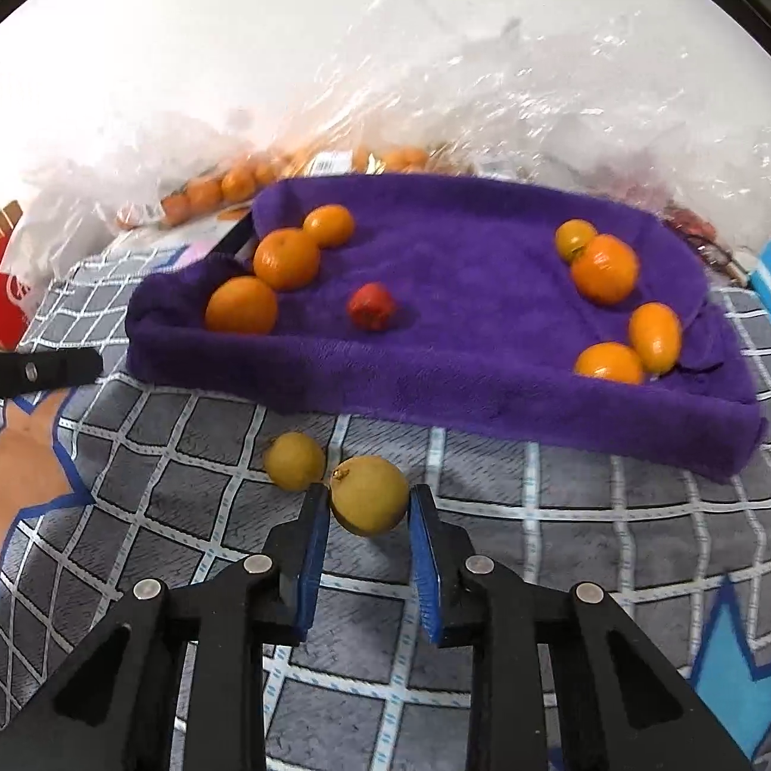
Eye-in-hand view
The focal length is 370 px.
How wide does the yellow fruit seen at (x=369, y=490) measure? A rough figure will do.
approx. 2cm
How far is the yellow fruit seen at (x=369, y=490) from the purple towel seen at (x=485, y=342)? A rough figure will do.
approx. 11cm
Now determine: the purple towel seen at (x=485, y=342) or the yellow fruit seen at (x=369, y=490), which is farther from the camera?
the purple towel
